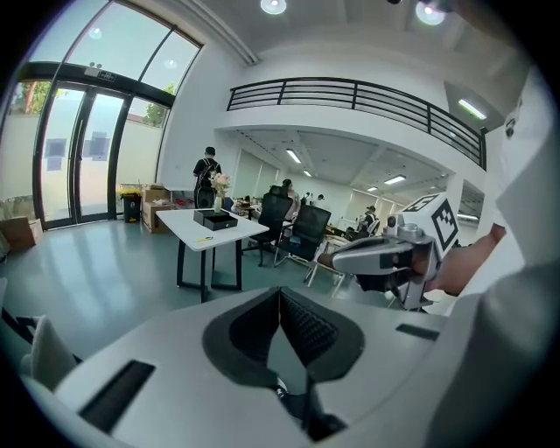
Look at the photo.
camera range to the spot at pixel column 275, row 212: 216.1 cm
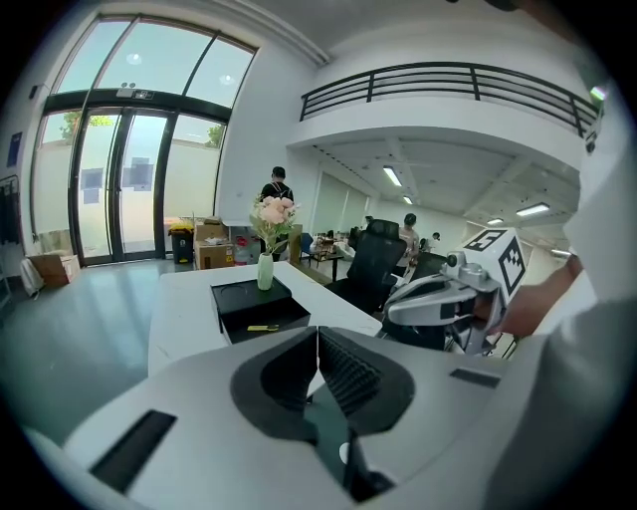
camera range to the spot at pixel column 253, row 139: 225.5 cm
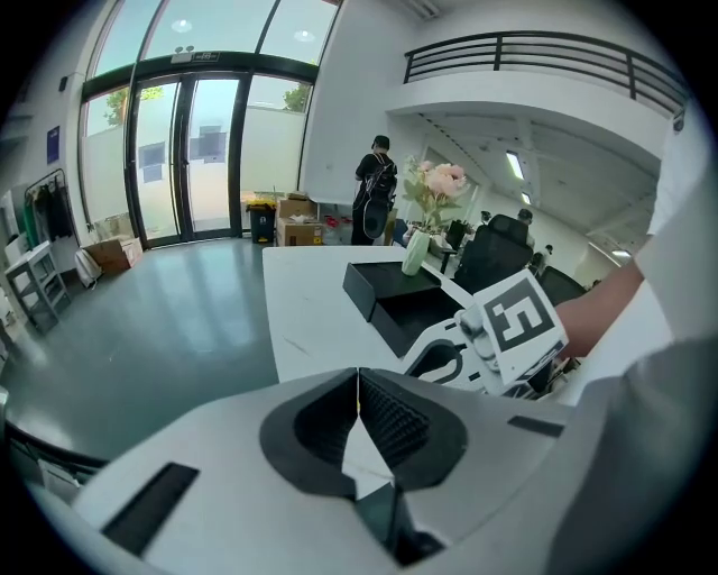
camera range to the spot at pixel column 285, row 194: 245.1 cm
